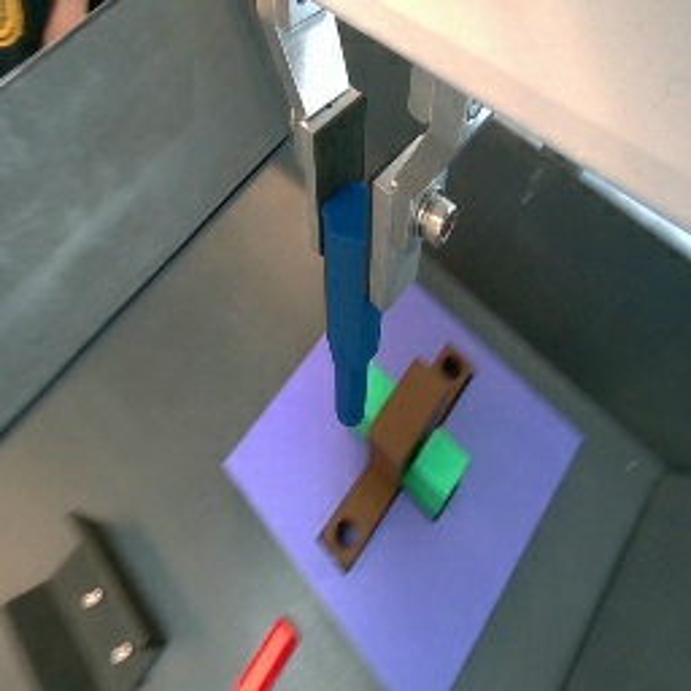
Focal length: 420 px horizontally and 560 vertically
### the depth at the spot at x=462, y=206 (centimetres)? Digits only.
44.8

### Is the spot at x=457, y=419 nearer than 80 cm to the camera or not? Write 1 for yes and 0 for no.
1

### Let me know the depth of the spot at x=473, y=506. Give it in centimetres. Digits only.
35.8

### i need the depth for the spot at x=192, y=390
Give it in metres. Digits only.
0.472

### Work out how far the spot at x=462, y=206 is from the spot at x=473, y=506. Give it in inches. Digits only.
9.2

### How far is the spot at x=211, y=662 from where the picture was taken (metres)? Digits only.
0.378

